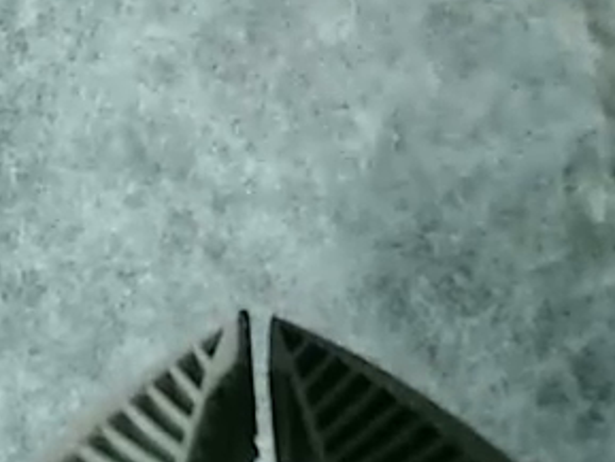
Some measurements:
The camera is separated from the spot at pixel (501,35) by 14.2 cm.
Compared with the spot at pixel (390,292), the spot at pixel (7,18) is farther from the lens by 3.2 cm.
Measured point to point, the spot at pixel (339,269) and the spot at pixel (37,275) are 5.6 cm apart.
Of the spot at pixel (37,275) and the spot at pixel (369,331), the shallower in depth is the spot at pixel (369,331).
From the viewpoint of this photo, the spot at pixel (339,269) is 15.0 cm away.
The camera depth at the spot at pixel (339,86) is 15.2 cm.
The actual distance between the spot at pixel (339,86) and the spot at pixel (369,331) is close to 3.9 cm.
Measured point to point, the spot at pixel (390,292) and the spot at pixel (7,18) are 9.0 cm apart.
